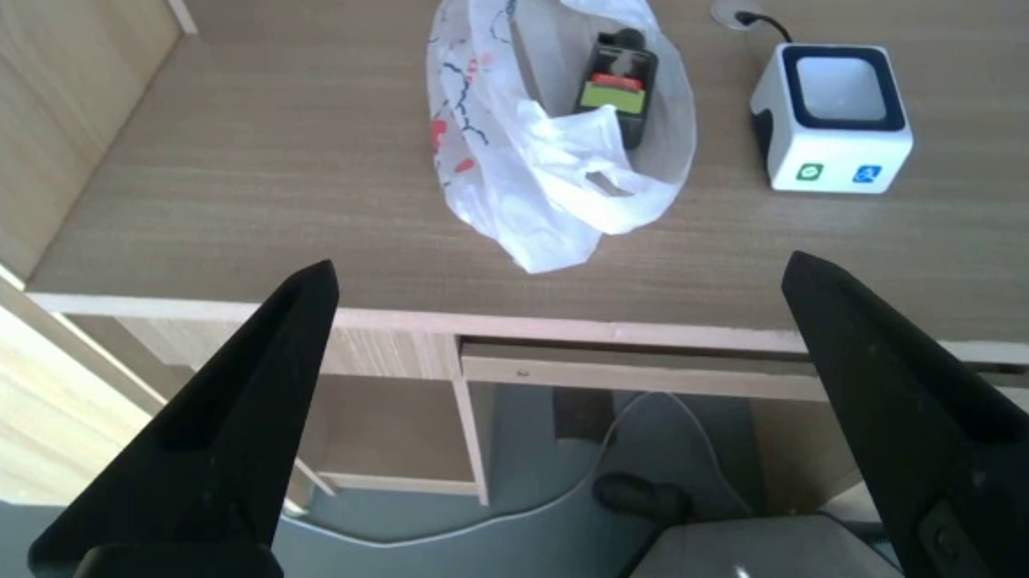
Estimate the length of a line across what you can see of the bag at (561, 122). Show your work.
Real size ≈ 21.8 cm
Endpoints: (432, 122), (694, 122)
Apparent size = 694 − 432 = 262 px
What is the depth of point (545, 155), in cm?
34.4
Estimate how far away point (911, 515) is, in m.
0.090
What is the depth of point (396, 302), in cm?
42.3
